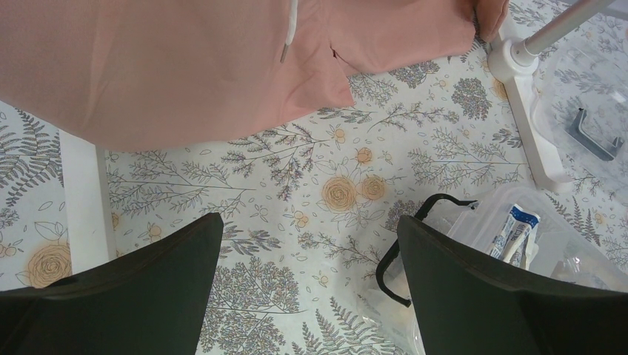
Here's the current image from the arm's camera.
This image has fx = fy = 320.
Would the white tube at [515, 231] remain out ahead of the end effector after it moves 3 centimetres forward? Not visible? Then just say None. yes
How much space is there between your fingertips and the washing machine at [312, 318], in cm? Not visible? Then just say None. None
